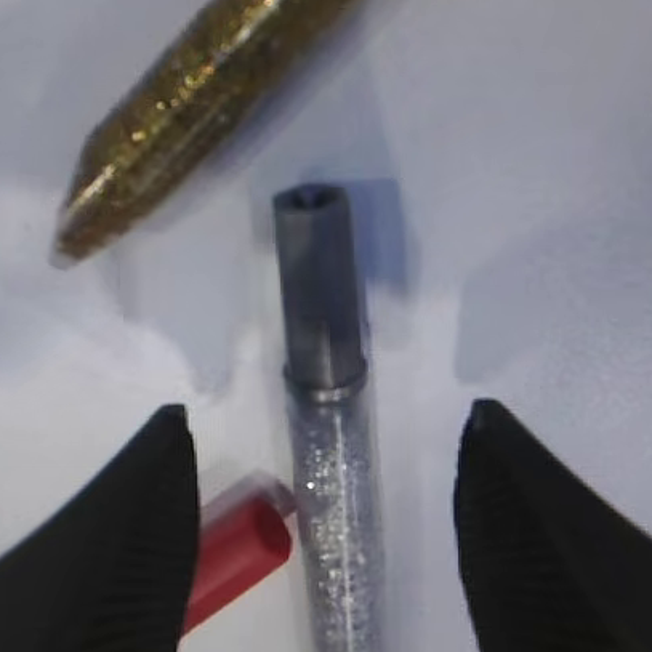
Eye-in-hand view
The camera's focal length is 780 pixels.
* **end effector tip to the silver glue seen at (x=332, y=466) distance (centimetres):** 1.3
